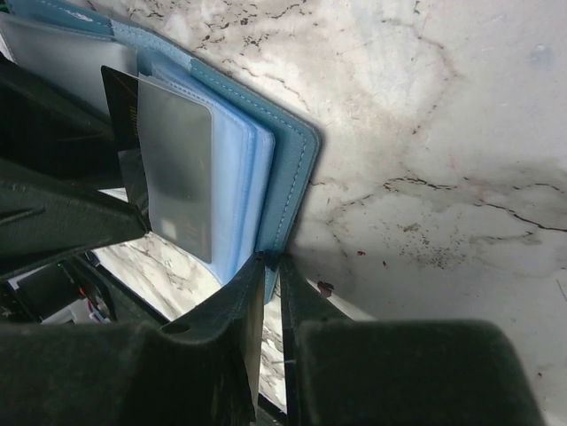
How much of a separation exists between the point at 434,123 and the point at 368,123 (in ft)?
0.060

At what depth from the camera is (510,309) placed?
0.313ft

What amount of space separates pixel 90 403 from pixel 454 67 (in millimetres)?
87

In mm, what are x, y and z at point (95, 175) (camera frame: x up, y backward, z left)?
(20, -168, 93)

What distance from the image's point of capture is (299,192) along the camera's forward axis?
123 mm

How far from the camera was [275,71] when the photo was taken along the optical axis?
10.9 centimetres

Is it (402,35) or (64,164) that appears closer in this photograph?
(402,35)

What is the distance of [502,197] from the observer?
83 mm

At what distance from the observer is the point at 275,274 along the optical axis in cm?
15.8

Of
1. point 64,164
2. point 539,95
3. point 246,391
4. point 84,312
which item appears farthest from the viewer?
point 84,312

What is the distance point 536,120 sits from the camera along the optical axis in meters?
0.072

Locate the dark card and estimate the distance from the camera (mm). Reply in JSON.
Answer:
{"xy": [118, 102], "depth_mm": 141}

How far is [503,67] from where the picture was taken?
0.071m

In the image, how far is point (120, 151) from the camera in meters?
0.156

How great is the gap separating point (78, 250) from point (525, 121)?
0.158 meters

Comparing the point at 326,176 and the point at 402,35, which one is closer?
the point at 402,35

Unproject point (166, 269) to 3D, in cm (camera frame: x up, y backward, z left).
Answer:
(-4.0, -25.7, 8.9)

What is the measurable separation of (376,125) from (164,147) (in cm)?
9.0
